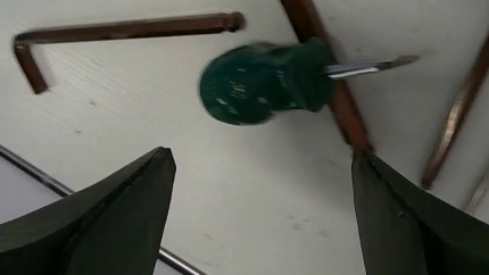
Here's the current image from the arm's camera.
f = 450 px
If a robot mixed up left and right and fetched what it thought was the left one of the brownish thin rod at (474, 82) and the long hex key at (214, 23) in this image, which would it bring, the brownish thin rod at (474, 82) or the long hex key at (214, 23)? the brownish thin rod
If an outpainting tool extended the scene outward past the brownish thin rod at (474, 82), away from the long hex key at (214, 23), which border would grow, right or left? right
